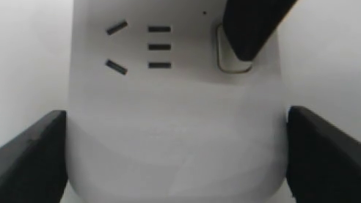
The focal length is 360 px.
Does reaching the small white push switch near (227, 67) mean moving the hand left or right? right
